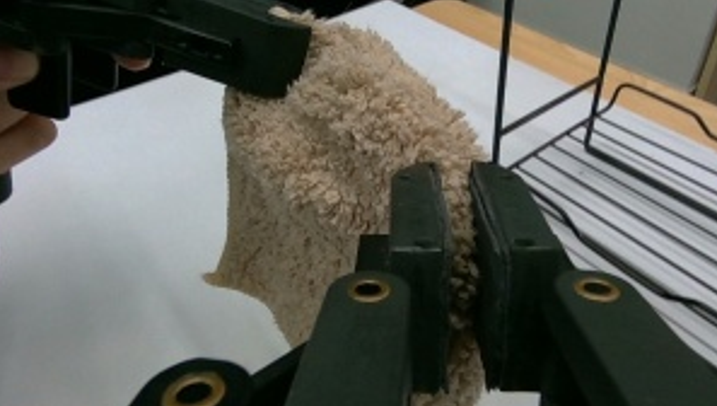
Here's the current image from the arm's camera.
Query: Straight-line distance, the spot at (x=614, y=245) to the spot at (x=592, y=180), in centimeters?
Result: 6.3 cm
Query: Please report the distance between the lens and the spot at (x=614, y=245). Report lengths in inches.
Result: 12.4 in
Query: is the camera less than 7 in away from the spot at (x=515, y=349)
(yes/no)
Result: yes
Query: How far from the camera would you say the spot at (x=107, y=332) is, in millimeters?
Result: 307 mm
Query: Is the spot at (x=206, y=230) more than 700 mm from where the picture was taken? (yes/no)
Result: no
